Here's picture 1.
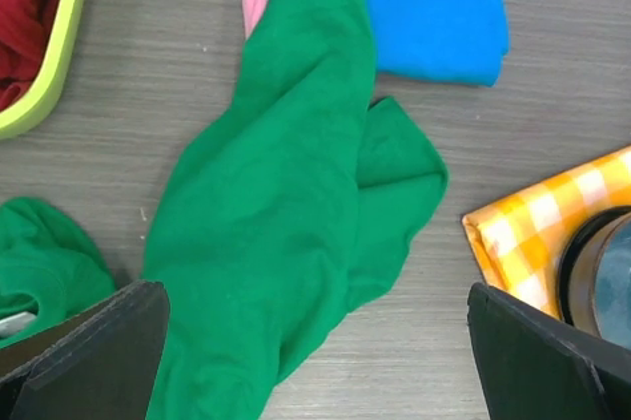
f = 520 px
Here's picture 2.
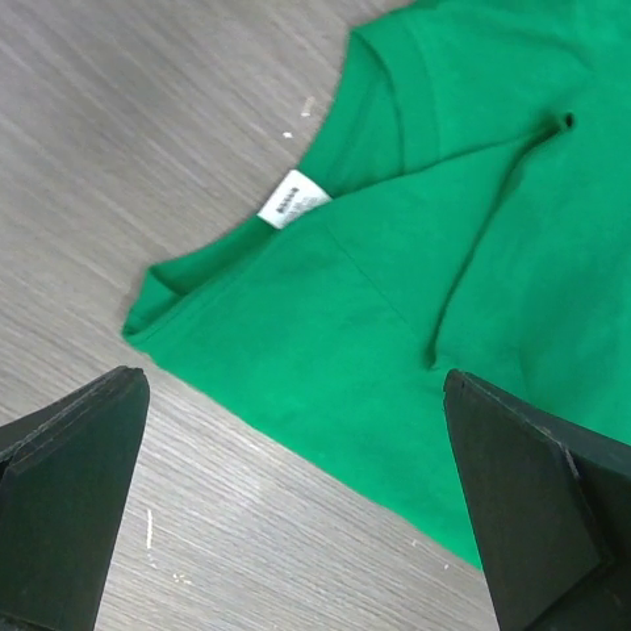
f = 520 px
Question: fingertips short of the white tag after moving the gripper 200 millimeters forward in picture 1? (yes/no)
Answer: No

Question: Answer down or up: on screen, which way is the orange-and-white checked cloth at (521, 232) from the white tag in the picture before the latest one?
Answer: Up

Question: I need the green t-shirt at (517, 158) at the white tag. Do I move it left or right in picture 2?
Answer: Left

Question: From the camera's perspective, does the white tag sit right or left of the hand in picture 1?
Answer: Left

